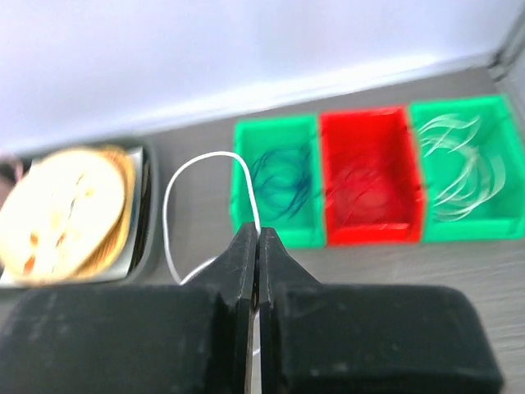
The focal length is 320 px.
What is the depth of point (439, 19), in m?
0.48
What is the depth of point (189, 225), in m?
0.51
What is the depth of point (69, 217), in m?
0.46
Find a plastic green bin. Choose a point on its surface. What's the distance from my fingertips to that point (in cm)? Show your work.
Where the fingertips would meet: pixel (257, 235), depth: about 14.9 cm
Plastic green bin: pixel (481, 207), depth: about 43.5 cm
Ahead = object depth - fingertip depth = 43.5 - 14.9 = 28.6 cm
Right of the fingertips: about 30.1 cm
Down from the fingertips: about -0.3 cm
Straight-line distance = sqrt(ahead^2 + right^2 + down^2) = sqrt(28.6^2 + 30.1^2 + (-0.3)^2) = 41.5 cm
